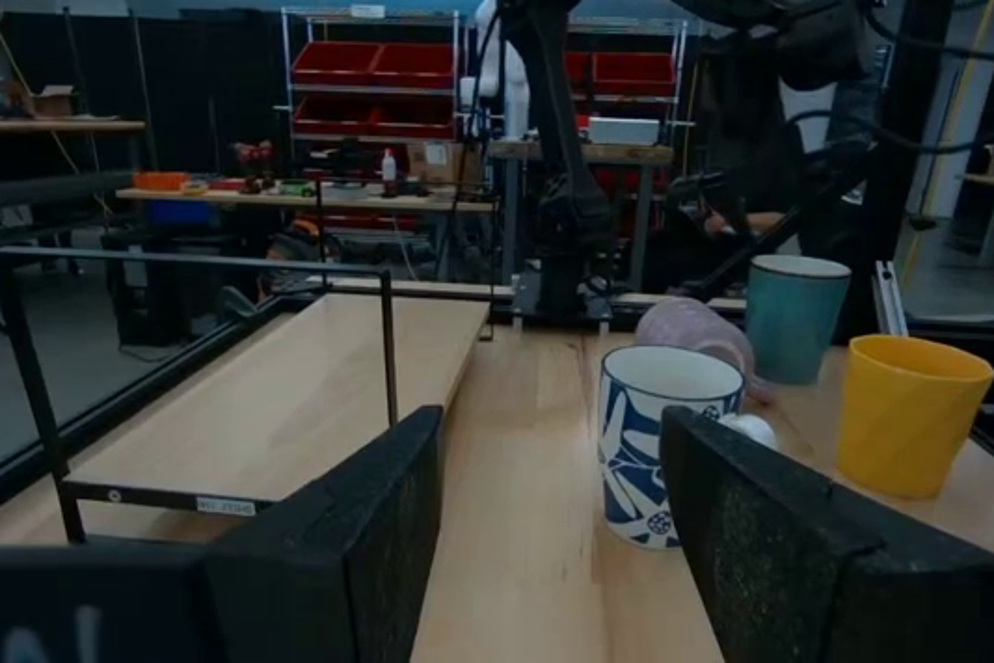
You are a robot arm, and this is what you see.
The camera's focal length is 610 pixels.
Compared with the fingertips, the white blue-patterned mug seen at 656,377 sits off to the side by 8 centimetres to the right.
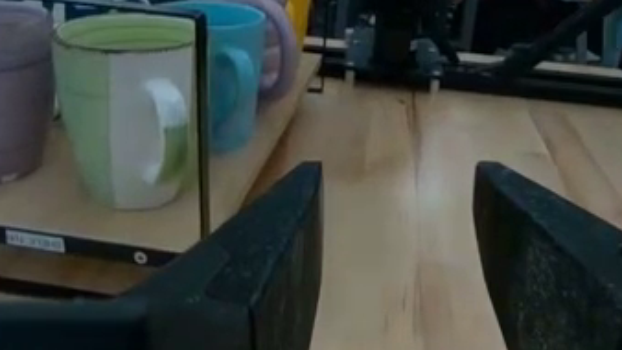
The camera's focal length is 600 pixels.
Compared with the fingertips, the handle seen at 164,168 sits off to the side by 12 centimetres to the left.
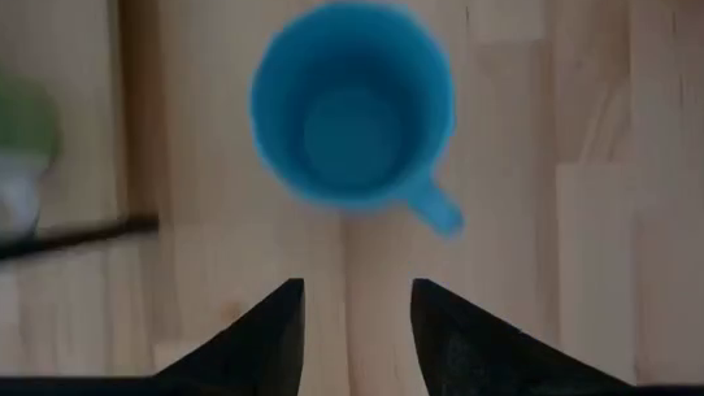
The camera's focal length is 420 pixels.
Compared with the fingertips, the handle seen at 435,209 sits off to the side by 4 centimetres to the right.
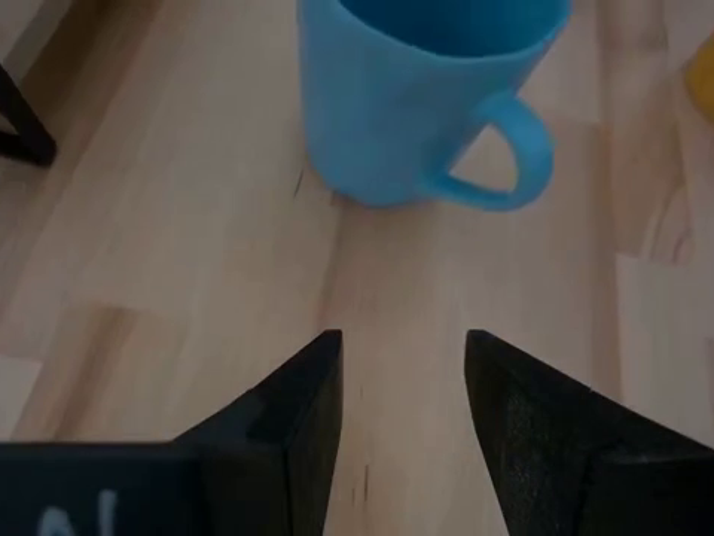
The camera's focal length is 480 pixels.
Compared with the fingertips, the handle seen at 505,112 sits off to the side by 3 centimetres to the right.
